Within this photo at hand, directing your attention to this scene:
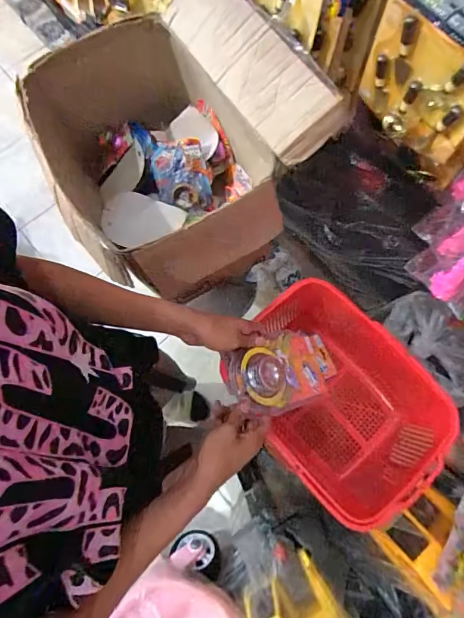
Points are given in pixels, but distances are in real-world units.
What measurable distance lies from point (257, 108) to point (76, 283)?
1.350ft

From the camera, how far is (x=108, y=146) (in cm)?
94.5

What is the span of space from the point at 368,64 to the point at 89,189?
70.1cm

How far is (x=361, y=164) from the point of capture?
1117mm

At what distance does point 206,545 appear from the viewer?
51.83 inches

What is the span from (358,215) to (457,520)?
0.782m

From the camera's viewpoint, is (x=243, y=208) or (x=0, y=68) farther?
(x=0, y=68)

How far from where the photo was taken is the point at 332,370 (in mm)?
961

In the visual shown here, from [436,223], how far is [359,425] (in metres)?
0.478

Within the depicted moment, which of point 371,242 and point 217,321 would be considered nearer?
point 217,321

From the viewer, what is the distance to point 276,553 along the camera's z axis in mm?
1148

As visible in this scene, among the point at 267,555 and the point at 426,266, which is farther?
the point at 267,555

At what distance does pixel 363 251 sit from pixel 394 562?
797mm

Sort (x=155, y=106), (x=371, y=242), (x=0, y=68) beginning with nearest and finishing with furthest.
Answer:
1. (x=155, y=106)
2. (x=371, y=242)
3. (x=0, y=68)

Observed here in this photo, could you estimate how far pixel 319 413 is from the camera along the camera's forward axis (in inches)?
37.39

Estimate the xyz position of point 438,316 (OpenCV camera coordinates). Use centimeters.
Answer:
(49.5, 1.5, 93.8)

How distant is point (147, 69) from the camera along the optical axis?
0.870m

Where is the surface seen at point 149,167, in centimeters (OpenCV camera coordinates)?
(-19.4, -33.9, 92.1)

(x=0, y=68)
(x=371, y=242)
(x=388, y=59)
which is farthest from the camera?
(x=0, y=68)

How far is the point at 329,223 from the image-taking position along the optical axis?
1.148m

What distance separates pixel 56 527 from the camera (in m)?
0.365

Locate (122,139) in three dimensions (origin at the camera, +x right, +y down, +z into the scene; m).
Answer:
(-0.261, -0.410, 0.929)

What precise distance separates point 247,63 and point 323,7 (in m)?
0.152
